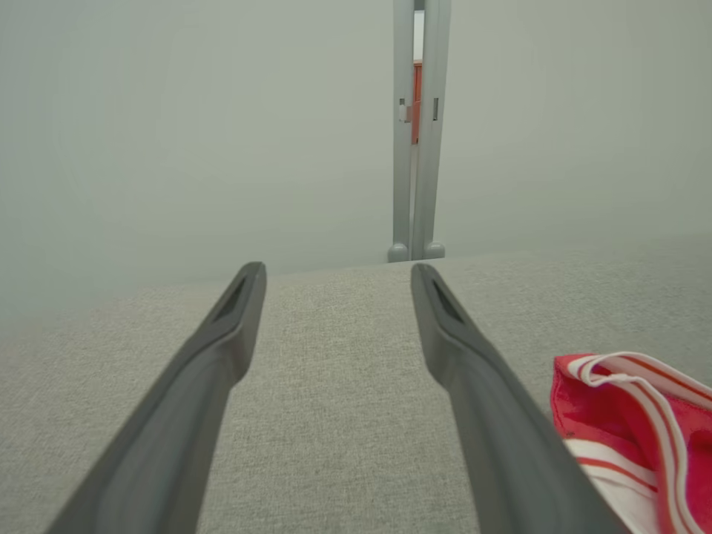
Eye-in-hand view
Q1. How far from the camera would you say the spot at (620, 345) is? A rough figure will do.
A1. 26 centimetres

Q2. Now determine: the spot at (15, 432) or the spot at (232, 189), which is farther from the camera?
A2. the spot at (232, 189)

Q3. Which is the more faraway one, the spot at (329, 36) or the spot at (24, 291)?
A3. the spot at (24, 291)

